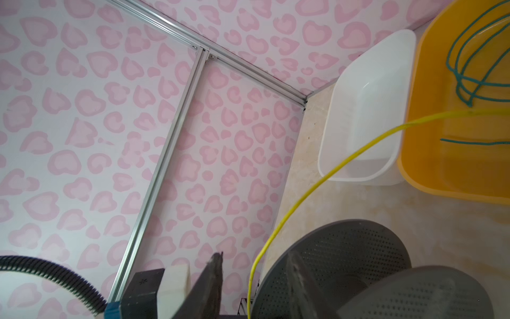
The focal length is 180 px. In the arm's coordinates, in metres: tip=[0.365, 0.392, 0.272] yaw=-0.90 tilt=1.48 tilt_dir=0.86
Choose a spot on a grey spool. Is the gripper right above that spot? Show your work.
Grey spool: pixel (351, 253)
Spot straight below the gripper: (359, 286)
Error right in the image ≈ -0.032 m
Error up in the image ≈ 0.043 m
Image right, in the arm's axes = (cos(yaw), sin(yaw)) = (cos(-0.90), sin(-0.90)) = (0.622, -0.783)
Image up, in the arm's axes = (-sin(yaw), cos(yaw)) = (0.783, 0.622)
Move = error right * image right + error up * image up = -0.032 * (0.622, -0.783) + 0.043 * (0.783, 0.622) = (0.014, 0.052) m
Target = tip + move = (0.365, 0.392) + (0.014, 0.052) = (0.379, 0.444) m
Length of the move = sqrt(0.014^2 + 0.052^2) = 0.054 m
Lined up (within 0.02 m)? 0.054 >= 0.02, so no
